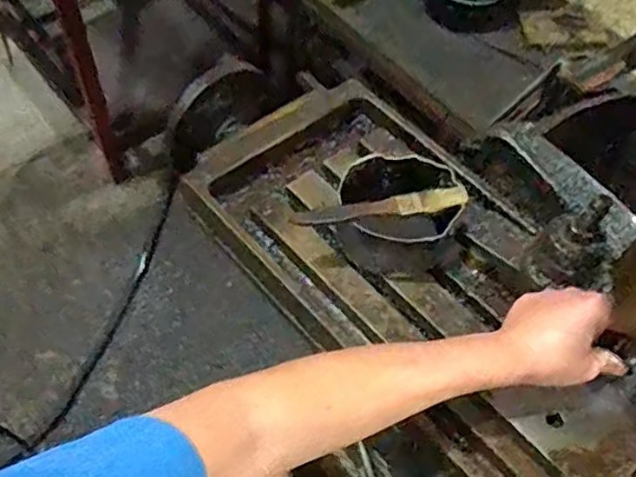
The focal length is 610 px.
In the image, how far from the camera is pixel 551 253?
0.50 meters

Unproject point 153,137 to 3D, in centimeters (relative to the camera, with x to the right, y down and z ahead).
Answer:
(-46.3, -27.1, 171.9)

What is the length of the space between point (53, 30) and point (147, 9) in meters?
0.35

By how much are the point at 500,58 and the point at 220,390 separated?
138.0cm

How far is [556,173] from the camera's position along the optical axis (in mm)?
637

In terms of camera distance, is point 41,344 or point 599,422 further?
point 41,344

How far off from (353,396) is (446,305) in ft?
0.70

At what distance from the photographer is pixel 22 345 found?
4.772 feet

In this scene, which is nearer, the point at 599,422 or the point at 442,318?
the point at 599,422

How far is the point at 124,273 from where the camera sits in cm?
157.8

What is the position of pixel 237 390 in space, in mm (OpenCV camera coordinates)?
(-47, 89, 342)

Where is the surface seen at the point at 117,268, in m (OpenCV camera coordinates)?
(-0.534, 0.086, 1.584)

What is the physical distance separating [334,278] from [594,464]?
0.855ft

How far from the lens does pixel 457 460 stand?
1.545ft

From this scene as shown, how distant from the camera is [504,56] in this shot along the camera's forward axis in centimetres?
152.9

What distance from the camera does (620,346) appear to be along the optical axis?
0.50 metres

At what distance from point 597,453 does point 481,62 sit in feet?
4.10

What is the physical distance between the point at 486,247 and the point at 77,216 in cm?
137.2

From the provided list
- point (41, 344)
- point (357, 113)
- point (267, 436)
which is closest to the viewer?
point (267, 436)

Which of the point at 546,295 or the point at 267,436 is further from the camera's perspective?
the point at 546,295

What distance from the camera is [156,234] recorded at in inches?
62.51

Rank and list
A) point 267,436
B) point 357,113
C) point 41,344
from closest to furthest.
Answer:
point 267,436, point 357,113, point 41,344

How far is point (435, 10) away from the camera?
61.39 inches
